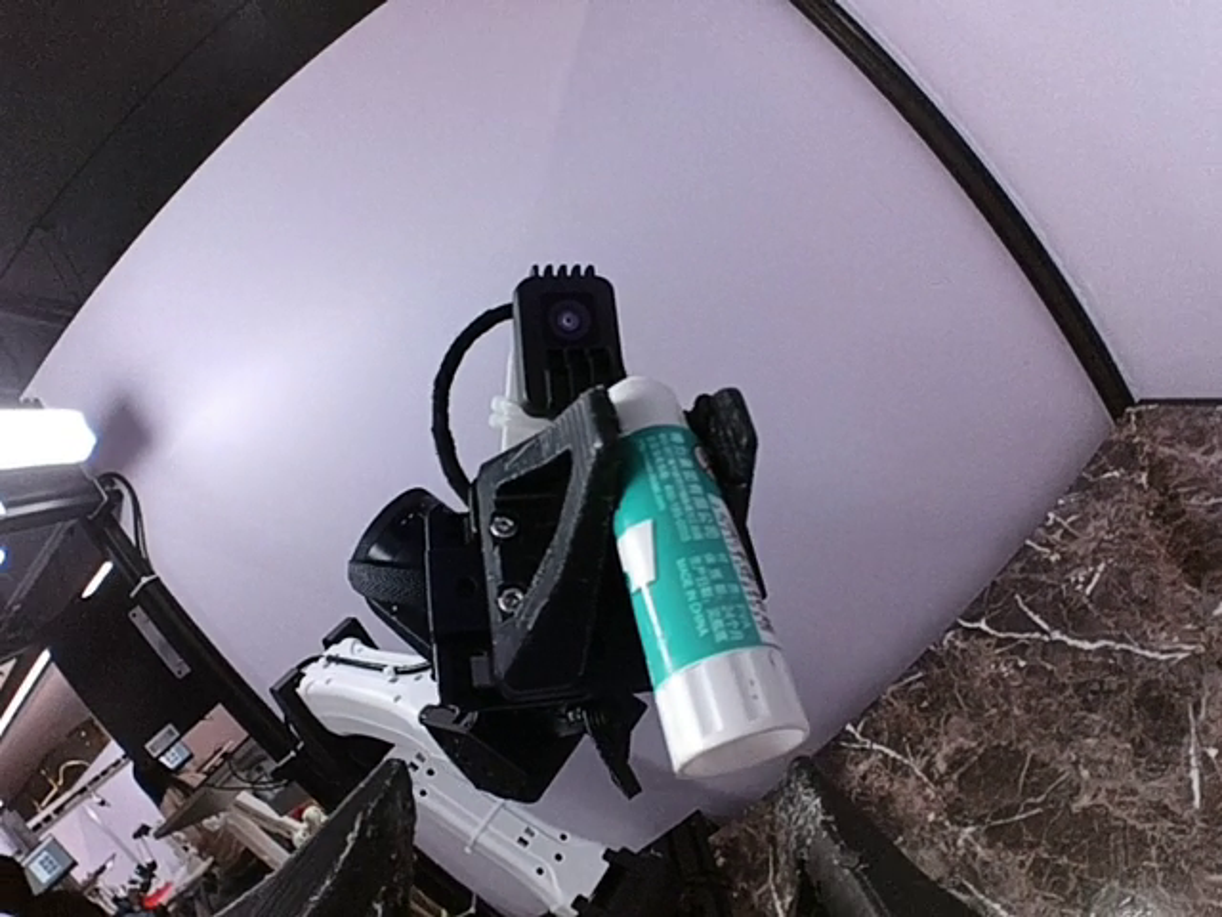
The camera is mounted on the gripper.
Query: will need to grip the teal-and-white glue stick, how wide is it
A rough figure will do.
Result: Around 2 cm, I'd say.
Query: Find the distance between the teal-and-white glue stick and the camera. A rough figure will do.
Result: Roughly 9 cm from the viewpoint.
